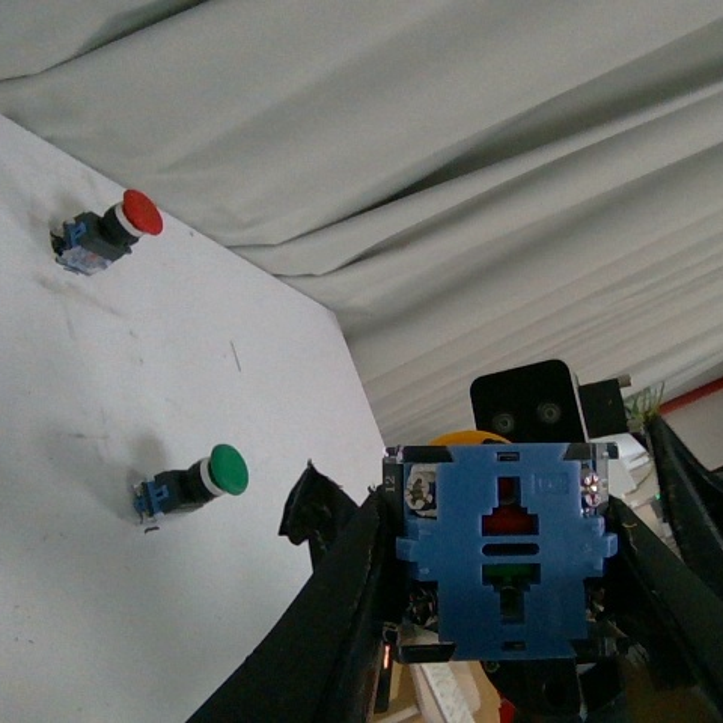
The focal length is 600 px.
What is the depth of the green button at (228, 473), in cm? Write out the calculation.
True span ≈ 3.4 cm
Edge pixels: (228, 445), (228, 493)
Apparent span = 493 − 445 = 48 px
Distance = focal length × true span ÷ apparent span = 600 × 3.4 ÷ 48 = 42.5 cm
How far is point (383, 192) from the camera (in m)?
0.705
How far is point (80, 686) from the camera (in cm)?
32.8
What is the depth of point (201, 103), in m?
0.496
